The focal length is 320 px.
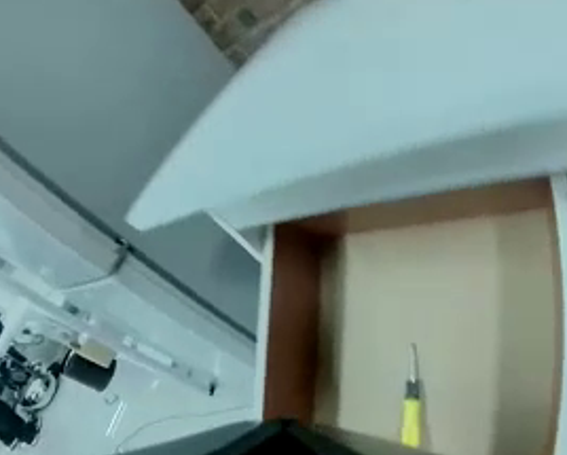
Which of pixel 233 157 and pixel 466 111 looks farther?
pixel 233 157

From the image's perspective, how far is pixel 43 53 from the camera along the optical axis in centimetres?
38.4

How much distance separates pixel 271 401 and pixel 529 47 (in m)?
0.371

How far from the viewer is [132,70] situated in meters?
0.503

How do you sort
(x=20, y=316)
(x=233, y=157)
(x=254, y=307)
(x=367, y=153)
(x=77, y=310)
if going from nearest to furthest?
(x=367, y=153) → (x=233, y=157) → (x=254, y=307) → (x=77, y=310) → (x=20, y=316)

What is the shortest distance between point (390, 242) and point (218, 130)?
230mm

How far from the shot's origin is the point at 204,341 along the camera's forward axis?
520mm

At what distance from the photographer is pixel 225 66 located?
692 millimetres

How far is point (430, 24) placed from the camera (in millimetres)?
186

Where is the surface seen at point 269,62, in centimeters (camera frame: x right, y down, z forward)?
(-1.7, -20.5, 38.2)

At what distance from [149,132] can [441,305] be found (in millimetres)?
500

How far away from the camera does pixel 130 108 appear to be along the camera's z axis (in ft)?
1.604

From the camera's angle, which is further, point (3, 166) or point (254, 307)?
point (254, 307)

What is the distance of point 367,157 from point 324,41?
0.752 ft

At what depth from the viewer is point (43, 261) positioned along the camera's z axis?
1.597 feet

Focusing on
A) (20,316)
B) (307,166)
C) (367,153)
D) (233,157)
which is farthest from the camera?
(20,316)

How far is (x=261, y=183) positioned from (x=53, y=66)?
449mm

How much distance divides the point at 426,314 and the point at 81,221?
1.472 feet

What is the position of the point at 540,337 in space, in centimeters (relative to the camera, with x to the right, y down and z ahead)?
(24.2, 9.7, 24.1)

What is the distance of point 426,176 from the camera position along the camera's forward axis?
0.646 feet

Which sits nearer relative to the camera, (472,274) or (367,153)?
(367,153)

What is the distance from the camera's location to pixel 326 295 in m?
0.413

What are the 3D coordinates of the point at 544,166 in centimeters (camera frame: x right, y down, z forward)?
(14.9, -3.9, 15.5)
